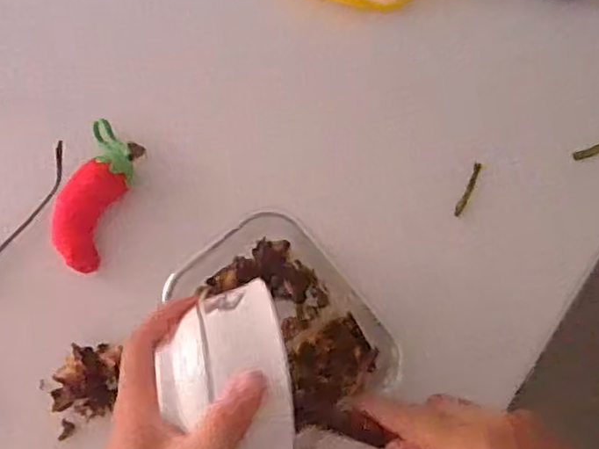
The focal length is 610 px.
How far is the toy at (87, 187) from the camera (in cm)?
50.3
